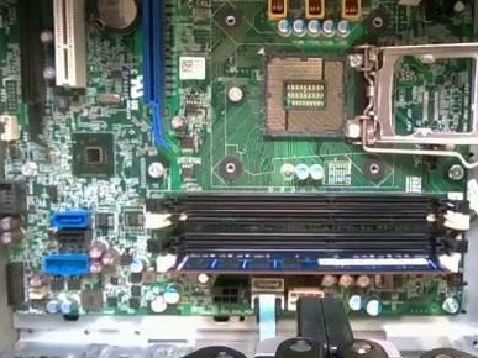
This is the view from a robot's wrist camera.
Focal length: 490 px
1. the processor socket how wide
Roughly 0.04 metres
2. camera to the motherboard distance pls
Roughly 0.25 metres
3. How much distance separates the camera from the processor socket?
Roughly 0.25 metres
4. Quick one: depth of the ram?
Roughly 0.24 metres
